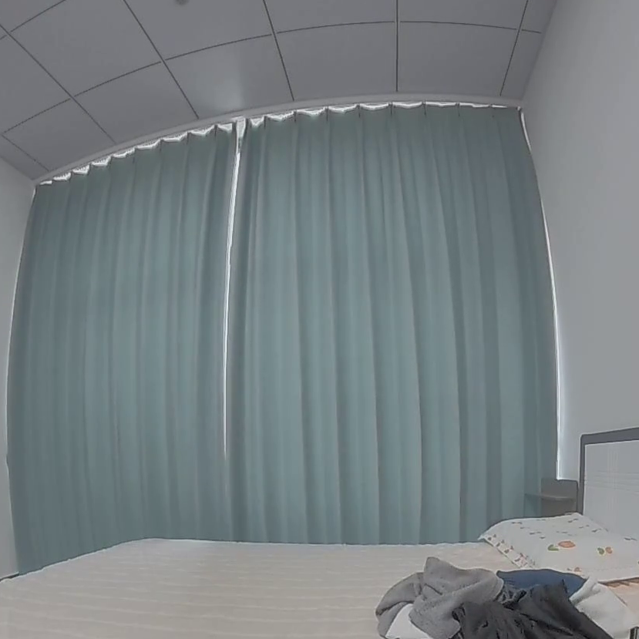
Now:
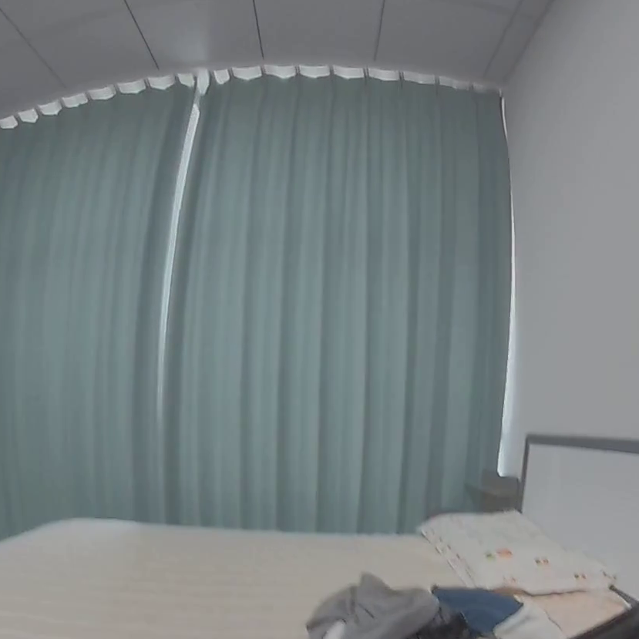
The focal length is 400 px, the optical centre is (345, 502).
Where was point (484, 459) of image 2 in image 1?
[542, 467]
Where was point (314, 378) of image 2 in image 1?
[370, 396]
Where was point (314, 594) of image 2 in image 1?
[383, 586]
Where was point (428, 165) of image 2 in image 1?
[459, 186]
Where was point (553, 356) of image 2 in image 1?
[599, 354]
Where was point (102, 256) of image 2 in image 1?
[163, 296]
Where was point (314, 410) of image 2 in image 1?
[372, 427]
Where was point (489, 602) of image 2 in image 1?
[554, 579]
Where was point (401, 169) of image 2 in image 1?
[434, 193]
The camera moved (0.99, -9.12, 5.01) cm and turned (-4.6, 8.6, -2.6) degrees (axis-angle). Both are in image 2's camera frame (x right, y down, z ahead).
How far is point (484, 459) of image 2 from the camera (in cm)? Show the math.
Same point in image 1: (542, 467)
Lens distortion: too large to triangulate
Depth by eye ≈ 198.7 cm
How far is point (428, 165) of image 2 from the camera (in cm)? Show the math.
Same point in image 1: (459, 186)
Lens distortion: too large to triangulate
Depth by eye ≈ 165.8 cm
